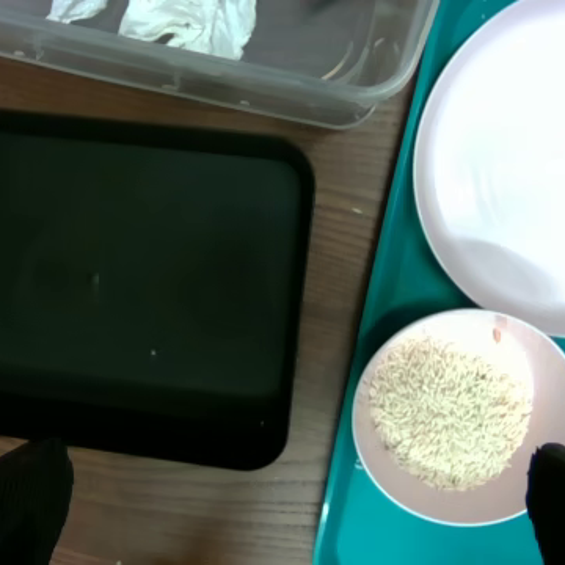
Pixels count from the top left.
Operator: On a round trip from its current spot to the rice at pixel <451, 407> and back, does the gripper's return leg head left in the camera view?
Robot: yes
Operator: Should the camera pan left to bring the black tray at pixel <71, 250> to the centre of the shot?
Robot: yes
